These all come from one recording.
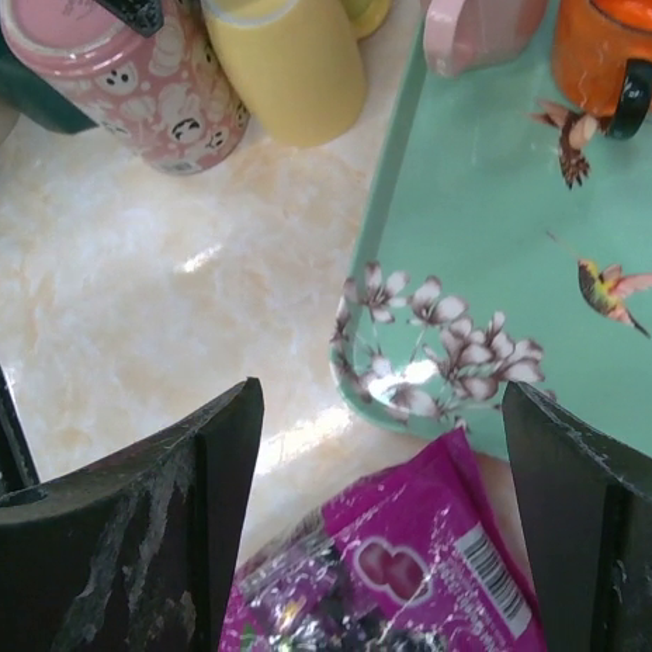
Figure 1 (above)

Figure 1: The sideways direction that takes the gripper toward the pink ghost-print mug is left.
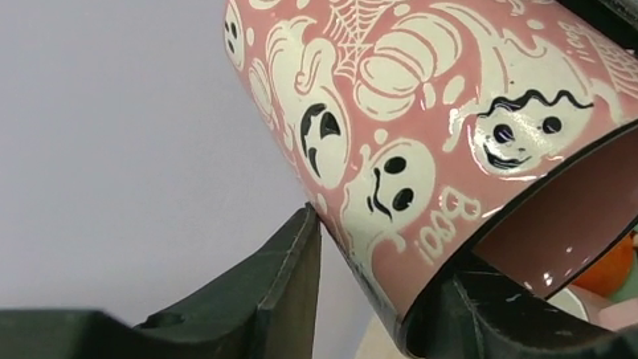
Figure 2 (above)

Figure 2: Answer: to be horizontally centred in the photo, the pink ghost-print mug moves left.
